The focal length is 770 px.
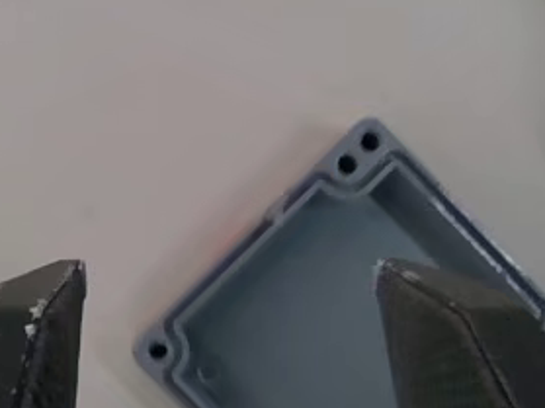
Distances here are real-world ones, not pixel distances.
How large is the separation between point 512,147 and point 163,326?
0.093 meters

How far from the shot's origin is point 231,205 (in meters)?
0.178

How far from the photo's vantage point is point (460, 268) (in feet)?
0.604

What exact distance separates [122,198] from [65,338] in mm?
95

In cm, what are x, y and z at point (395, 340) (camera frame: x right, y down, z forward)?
(1.5, 1.7, 9.8)

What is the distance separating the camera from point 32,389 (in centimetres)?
6.6

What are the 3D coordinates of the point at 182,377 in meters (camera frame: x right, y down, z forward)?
(-0.020, 0.038, 0.166)

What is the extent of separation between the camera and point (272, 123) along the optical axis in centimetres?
18.1

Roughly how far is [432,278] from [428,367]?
1.3 centimetres

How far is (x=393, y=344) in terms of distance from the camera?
9.9cm

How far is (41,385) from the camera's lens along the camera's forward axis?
2.72 inches

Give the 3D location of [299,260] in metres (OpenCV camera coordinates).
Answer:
(0.006, 0.013, 0.178)

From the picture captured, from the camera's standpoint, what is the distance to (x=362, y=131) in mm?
176

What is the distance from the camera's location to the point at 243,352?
0.173 m

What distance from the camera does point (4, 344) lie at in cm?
6.8
